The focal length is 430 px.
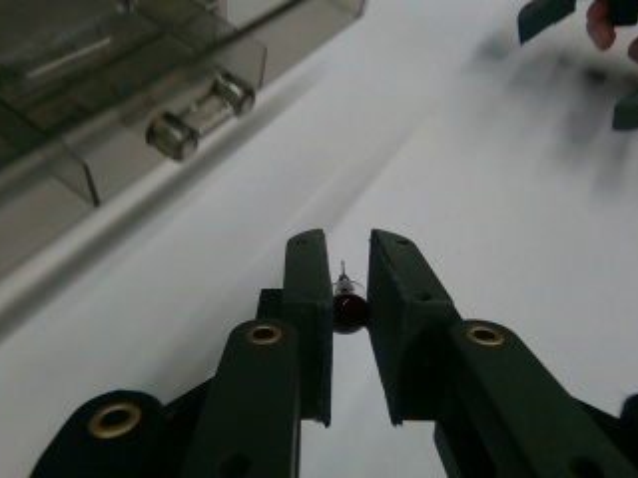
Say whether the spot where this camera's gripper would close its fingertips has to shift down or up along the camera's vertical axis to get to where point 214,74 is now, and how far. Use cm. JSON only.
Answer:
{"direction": "up", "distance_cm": 5.6}

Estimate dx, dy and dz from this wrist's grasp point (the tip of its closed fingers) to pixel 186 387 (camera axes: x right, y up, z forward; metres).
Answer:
(-0.056, -0.047, 0.044)

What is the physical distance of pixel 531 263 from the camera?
218 millimetres

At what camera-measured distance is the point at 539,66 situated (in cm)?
33.0

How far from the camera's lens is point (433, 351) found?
77 mm

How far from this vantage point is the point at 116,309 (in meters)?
0.170

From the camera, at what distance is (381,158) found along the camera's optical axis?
9.65 inches

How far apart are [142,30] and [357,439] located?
203 millimetres

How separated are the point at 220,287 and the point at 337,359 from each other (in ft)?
0.189

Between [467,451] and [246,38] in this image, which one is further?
[246,38]

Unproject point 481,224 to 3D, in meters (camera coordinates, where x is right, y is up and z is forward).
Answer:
(0.085, 0.008, 0.229)

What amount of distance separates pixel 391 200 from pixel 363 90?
91 millimetres

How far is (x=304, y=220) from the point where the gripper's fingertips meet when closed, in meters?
0.100

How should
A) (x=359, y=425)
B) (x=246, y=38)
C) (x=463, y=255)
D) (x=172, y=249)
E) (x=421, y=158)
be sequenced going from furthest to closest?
(x=421, y=158) → (x=463, y=255) → (x=172, y=249) → (x=359, y=425) → (x=246, y=38)

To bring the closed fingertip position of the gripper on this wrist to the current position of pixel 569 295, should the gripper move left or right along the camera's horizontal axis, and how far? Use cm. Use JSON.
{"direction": "right", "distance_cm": 11.4}

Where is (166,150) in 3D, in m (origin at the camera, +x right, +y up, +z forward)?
(-0.041, 0.024, 0.114)

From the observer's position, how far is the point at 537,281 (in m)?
0.212

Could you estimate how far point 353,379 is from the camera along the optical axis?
171mm

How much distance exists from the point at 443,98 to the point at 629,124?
0.343 ft

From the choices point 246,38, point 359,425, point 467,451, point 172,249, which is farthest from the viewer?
point 172,249

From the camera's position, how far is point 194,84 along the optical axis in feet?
0.399

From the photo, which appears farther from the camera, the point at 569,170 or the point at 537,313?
the point at 569,170

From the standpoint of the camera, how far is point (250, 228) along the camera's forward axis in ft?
0.667

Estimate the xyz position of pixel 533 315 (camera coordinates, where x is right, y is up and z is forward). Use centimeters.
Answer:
(9.9, -3.5, 20.1)

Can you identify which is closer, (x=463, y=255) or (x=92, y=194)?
(x=92, y=194)

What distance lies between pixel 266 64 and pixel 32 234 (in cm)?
12.4

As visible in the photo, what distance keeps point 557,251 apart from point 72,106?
0.805 ft
